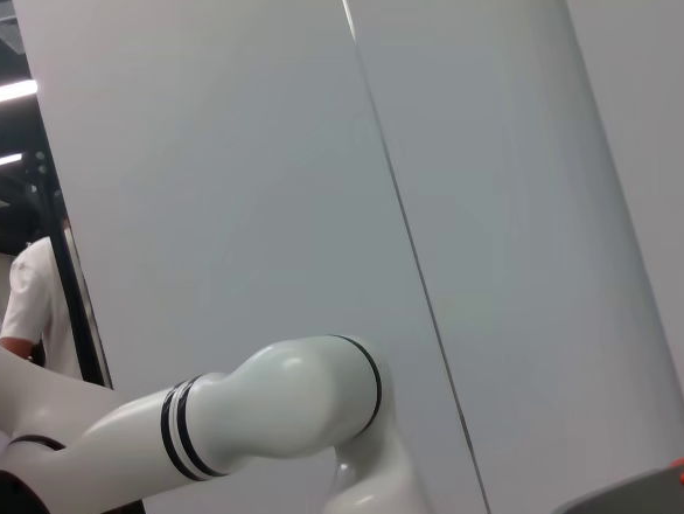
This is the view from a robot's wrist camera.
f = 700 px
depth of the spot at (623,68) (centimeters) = 80.9
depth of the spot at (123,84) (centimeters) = 89.0
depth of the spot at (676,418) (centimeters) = 85.2
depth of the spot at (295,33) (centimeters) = 88.6
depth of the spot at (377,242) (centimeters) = 86.5
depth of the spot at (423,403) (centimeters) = 85.5
